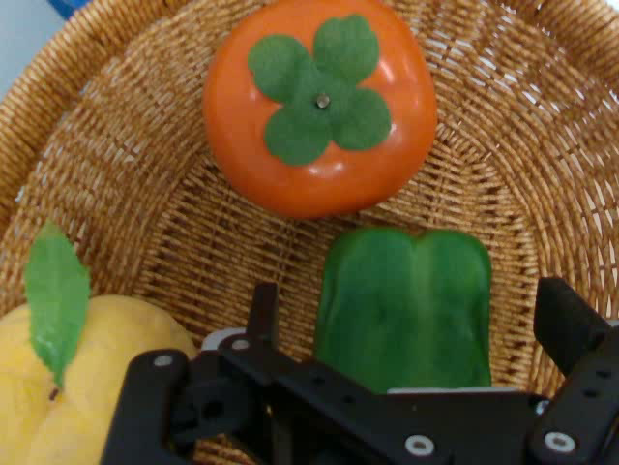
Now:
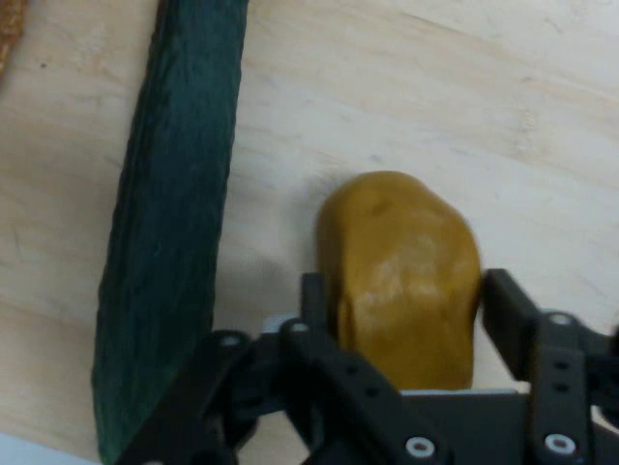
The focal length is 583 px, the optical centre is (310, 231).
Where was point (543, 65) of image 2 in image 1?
out of view
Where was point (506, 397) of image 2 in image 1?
on the gripper
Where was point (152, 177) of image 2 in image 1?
out of view
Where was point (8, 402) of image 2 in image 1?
out of view
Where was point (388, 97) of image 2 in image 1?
out of view
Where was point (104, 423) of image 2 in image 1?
out of view
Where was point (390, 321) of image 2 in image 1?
out of view
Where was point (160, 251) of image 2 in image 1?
out of view
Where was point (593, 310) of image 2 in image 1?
out of view
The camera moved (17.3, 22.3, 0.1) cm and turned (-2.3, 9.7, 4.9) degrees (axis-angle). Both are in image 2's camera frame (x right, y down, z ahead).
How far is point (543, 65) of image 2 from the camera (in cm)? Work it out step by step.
In image 1: out of view, so can't triangulate
Depth ~ 26.1 cm
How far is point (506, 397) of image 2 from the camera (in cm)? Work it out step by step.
In image 1: it moves with the camera, so can't triangulate
Depth ~ 11.8 cm
